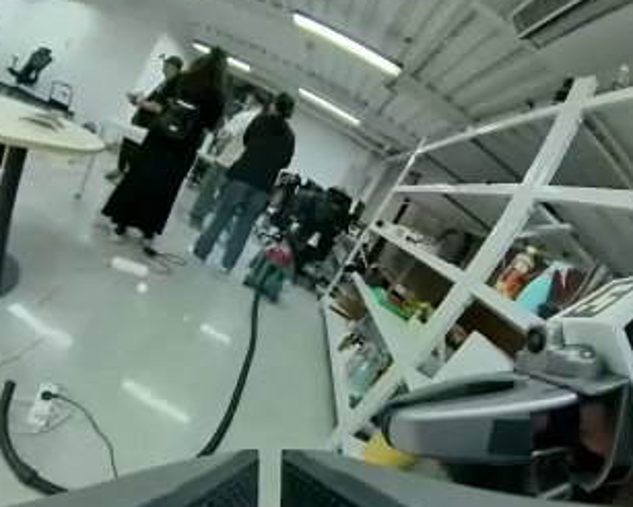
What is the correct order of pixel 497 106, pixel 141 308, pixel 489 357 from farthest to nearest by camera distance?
1. pixel 497 106
2. pixel 141 308
3. pixel 489 357

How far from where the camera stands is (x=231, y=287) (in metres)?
2.520

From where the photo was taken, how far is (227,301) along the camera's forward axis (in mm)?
2233

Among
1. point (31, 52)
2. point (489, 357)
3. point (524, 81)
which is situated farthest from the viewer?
point (31, 52)

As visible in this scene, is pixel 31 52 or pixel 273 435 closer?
pixel 273 435

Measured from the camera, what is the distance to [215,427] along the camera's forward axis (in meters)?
1.106

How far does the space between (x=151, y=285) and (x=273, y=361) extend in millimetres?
925

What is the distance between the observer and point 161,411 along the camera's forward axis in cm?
101.6

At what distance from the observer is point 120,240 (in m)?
2.128

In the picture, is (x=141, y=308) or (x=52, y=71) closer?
(x=141, y=308)

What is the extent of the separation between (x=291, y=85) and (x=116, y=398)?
6185 mm

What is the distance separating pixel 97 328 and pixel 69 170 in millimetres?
2769

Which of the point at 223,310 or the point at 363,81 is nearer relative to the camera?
the point at 223,310

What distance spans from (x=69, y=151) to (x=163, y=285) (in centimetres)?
122.4

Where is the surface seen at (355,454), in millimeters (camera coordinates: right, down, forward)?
(193, 859, 1188)

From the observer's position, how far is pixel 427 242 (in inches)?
91.72

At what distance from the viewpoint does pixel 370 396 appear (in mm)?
1306

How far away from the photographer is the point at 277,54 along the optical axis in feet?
17.222

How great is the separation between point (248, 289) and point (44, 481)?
2.182 metres

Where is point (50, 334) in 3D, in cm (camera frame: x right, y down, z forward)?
(-108.5, 30.9, 97.4)

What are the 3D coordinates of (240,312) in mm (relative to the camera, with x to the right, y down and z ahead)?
(-551, 424, 2190)

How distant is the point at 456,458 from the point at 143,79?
21.571 feet

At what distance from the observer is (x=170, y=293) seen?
72.94 inches
